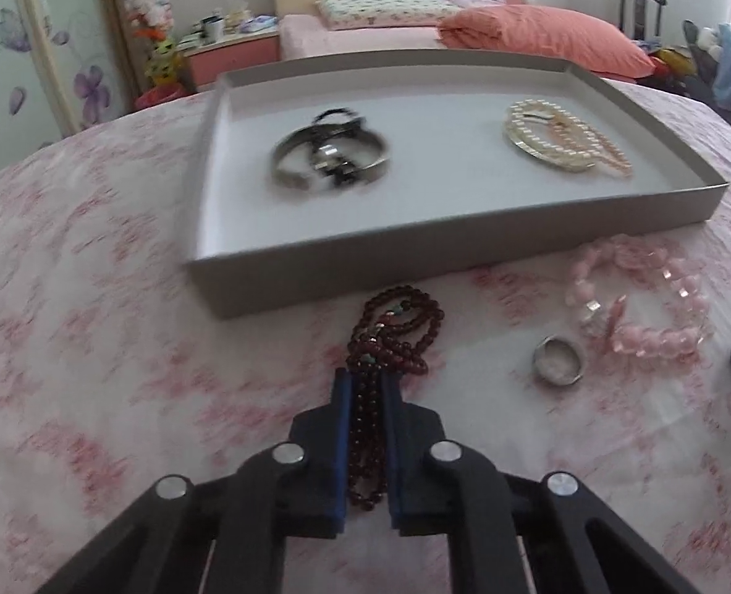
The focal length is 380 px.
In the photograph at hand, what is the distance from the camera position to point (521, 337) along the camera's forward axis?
0.140m

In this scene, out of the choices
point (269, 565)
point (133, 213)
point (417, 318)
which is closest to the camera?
point (269, 565)

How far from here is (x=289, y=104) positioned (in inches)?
10.06

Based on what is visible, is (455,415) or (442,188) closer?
(455,415)

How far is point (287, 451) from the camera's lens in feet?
0.256

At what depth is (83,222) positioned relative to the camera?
191mm

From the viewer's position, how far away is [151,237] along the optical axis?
178 mm

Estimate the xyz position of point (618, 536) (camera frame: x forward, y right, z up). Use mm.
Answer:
(49, 48, -46)

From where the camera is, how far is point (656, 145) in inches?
8.58

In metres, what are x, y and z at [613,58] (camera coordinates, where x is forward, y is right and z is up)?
(0.897, 0.853, 0.809)

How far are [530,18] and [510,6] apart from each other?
190mm

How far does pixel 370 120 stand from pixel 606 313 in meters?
0.190

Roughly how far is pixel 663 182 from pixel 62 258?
0.410m

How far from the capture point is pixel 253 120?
24.6cm

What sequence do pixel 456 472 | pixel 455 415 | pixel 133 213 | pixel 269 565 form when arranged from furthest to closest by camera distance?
pixel 133 213, pixel 455 415, pixel 456 472, pixel 269 565

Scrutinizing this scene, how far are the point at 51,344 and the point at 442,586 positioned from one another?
193 mm

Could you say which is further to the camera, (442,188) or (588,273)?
(442,188)

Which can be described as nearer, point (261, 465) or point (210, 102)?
point (261, 465)

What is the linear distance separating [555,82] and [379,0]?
1671 millimetres

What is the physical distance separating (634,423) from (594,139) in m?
0.191

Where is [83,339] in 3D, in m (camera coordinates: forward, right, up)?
(0.139, -0.130, -0.021)

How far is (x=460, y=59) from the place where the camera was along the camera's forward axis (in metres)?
0.269

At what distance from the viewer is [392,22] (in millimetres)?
1369
